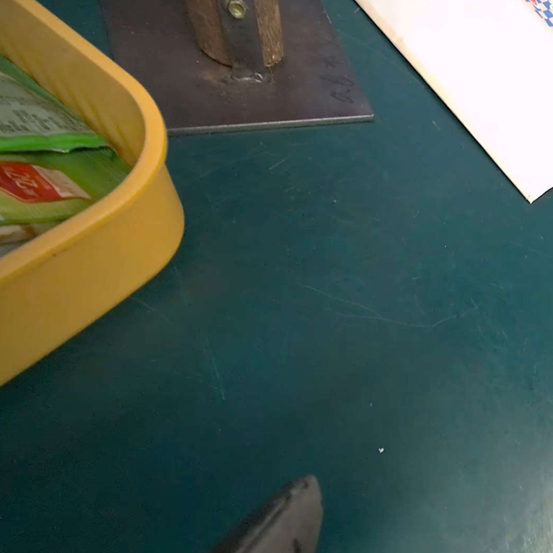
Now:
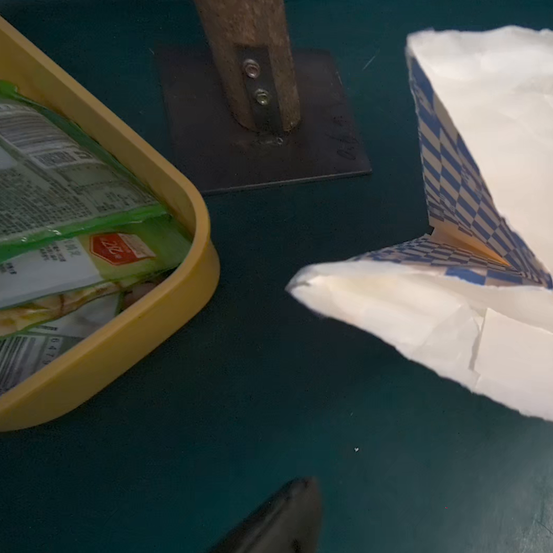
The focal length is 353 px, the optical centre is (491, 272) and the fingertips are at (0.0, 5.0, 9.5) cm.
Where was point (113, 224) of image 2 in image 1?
[23, 148]
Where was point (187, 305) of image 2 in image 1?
[139, 260]
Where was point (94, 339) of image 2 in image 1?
out of view
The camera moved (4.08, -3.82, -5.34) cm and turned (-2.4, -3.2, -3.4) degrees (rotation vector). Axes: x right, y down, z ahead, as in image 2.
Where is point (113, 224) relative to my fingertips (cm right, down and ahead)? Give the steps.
In image 1: (23, 148)
Lens distortion: small
With the camera's turn undone = (23, 148) rotated by (2.4, 3.2, 3.4) degrees = (75, 114)
Parallax in y = 114 - 224 = -110 px
Pixels from centre = 114 - 272 = -158 px
Depth = (focal length * move down - pixels from centre * move ahead) / parallax = (353 * (-3.82) - (-158) * (-5.34)) / (-110) = (-1348.46 - 843.72) / (-110) = -2192.18 / (-110) = 19.9 cm
Right of the camera = (x - centre x) * depth / focal length = (113 - 491) * 19.9 / 353 = -21.3 cm
Down from the camera = (y - centre y) * depth / focal length = (224 - 272) * 19.9 / 353 = -2.7 cm
Offset = (right, down, depth) - fingertips = (-21.3, -2.7, 19.9) - (0.0, 5.0, 9.5) = (-21.3, -7.7, 10.4) cm
Would closing now pinch that exact spot? no
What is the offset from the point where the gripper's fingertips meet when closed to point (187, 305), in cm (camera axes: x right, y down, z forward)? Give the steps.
In image 1: (139, 260)
Lens distortion: small
With the camera's turn undone = (139, 260) rotated by (2.4, 3.2, 3.4) degrees = (177, 227)
Parallax in y = 227 - 305 = -78 px
Pixels from centre = 227 - 272 = -45 px
Depth = (focal length * move down - pixels from centre * move ahead) / parallax = (353 * (-3.82) - (-45) * (-5.34)) / (-78) = (-1348.46 - 240.3) / (-78) = -1588.76 / (-78) = 20.4 cm
Right of the camera: about -17.6 cm
Down from the camera: about 1.7 cm
Offset = (right, down, depth) - fingertips = (-17.6, 1.7, 20.4) - (0.0, 5.0, 9.5) = (-17.6, -3.3, 10.9) cm
Would closing now pinch that exact spot? no
